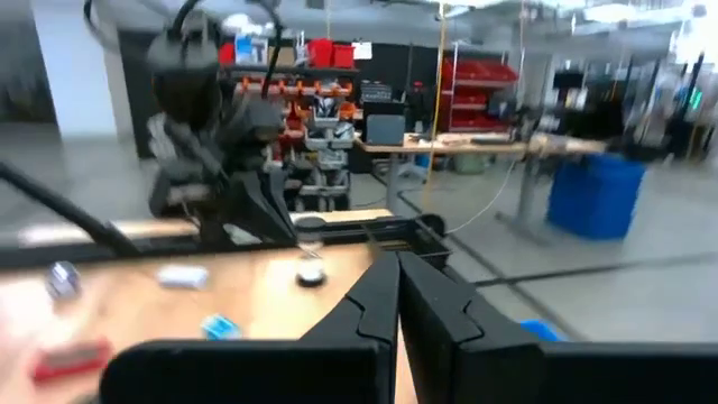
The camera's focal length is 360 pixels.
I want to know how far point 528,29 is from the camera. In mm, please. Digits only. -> 4823
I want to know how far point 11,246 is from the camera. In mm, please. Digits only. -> 601
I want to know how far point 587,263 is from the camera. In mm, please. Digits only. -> 2541
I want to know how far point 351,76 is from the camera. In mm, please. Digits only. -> 2279
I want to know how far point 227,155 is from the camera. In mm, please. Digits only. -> 364
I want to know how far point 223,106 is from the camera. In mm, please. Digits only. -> 381
